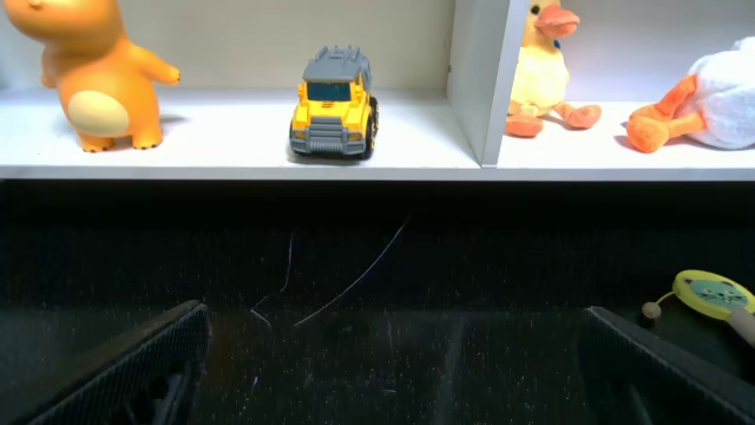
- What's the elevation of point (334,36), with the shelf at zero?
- 0.057m.
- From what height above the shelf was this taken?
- 0.137m.
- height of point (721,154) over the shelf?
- 0.000m.
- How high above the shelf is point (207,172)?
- 0.000m.
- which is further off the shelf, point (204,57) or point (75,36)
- Point (75,36).
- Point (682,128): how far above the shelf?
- 0.018m.
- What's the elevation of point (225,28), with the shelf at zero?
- 0.066m.
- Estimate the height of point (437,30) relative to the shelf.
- 0.063m.
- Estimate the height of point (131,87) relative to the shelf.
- 0.051m.
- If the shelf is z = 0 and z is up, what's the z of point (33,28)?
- 0.096m.
